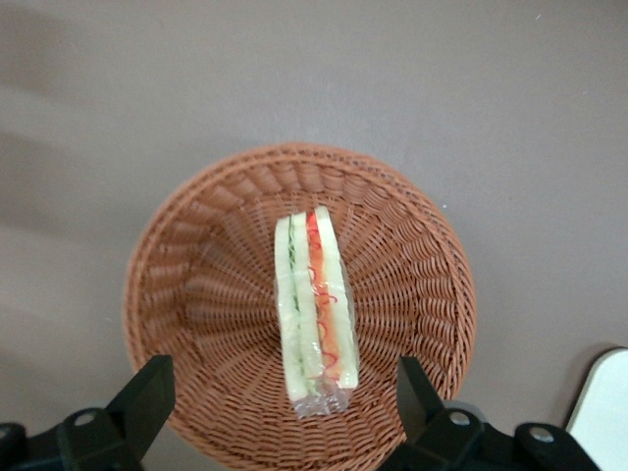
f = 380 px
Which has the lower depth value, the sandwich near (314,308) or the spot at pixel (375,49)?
The sandwich near (314,308).

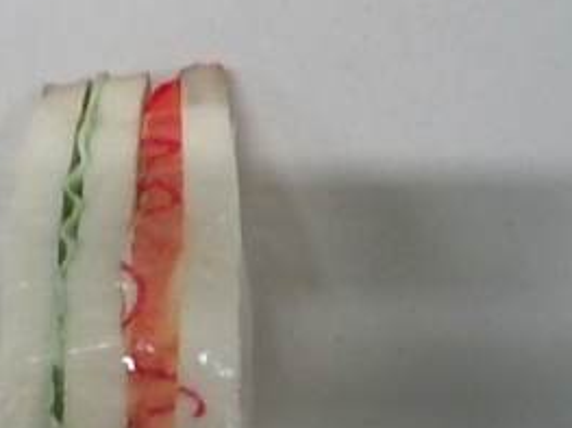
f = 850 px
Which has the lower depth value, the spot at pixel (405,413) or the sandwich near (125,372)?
The sandwich near (125,372).

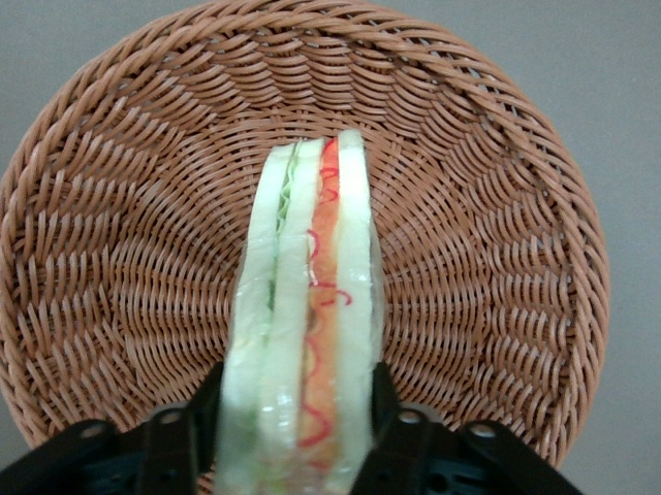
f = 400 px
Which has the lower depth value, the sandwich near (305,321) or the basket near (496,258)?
The sandwich.

